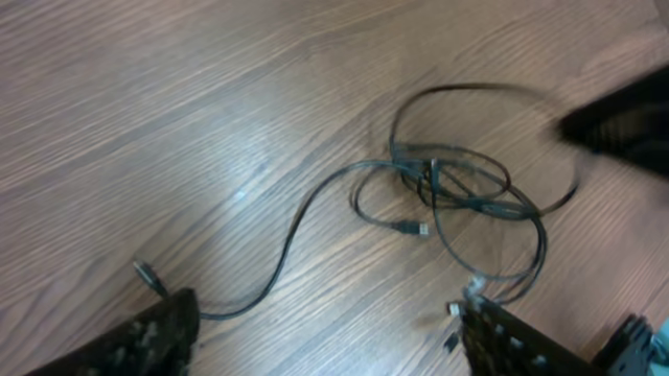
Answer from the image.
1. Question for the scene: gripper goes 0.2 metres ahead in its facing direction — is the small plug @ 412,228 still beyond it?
Yes.
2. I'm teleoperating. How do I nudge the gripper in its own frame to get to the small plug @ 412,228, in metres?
0.096 right, then 0.159 down, then 0.289 forward
